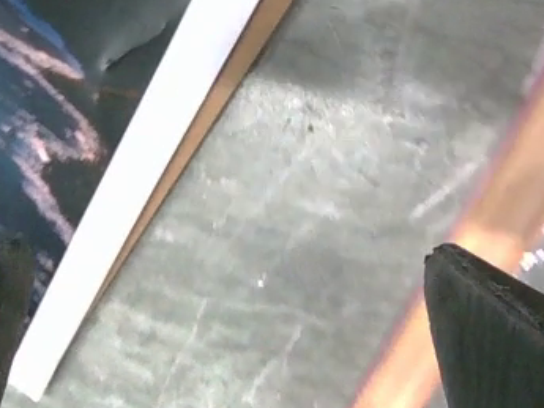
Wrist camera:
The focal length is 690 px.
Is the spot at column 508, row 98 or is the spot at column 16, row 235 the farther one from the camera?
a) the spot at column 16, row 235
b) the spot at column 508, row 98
a
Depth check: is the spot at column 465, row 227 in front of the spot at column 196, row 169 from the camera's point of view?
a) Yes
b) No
a
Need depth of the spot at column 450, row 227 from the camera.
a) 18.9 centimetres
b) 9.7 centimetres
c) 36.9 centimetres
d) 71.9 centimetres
a
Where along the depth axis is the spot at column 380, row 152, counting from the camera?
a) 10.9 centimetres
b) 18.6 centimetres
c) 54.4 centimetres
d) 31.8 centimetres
b
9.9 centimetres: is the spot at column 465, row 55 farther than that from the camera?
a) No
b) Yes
b
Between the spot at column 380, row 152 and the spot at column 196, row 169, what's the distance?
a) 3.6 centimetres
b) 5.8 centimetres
b
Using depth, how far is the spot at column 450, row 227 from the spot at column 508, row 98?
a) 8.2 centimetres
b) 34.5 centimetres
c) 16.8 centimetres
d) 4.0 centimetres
d
